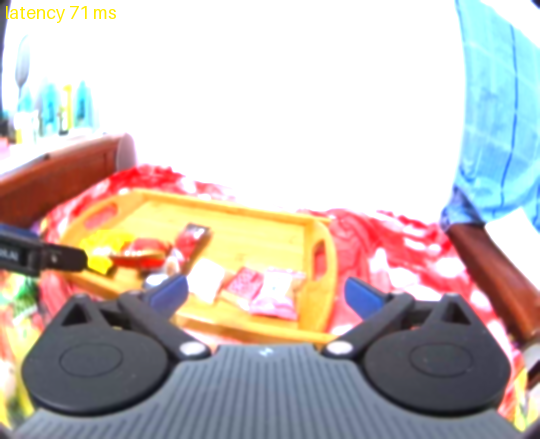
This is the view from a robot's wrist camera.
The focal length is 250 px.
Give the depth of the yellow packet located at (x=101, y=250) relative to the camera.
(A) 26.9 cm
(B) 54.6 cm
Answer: (A)
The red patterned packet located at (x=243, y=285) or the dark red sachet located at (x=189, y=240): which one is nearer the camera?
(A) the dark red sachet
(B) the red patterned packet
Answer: (B)
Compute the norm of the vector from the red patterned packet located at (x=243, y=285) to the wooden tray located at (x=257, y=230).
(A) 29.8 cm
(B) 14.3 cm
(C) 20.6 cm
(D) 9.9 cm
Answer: (B)
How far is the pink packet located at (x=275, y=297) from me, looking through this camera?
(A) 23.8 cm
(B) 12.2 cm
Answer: (A)
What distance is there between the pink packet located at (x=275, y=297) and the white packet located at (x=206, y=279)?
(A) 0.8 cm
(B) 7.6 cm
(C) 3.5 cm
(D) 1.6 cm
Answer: (B)
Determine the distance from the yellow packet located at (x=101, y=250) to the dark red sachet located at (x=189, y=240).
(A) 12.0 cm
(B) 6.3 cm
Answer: (A)
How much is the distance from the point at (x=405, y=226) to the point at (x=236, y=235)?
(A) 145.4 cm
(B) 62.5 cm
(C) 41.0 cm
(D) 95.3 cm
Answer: (C)
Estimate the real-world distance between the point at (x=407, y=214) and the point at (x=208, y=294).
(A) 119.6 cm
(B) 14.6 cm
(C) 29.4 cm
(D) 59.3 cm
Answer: (D)
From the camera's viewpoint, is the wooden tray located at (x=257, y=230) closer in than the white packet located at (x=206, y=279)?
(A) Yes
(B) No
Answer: (B)
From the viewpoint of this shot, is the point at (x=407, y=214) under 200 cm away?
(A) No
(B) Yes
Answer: (B)
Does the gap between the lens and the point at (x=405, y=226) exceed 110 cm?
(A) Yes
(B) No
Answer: (B)
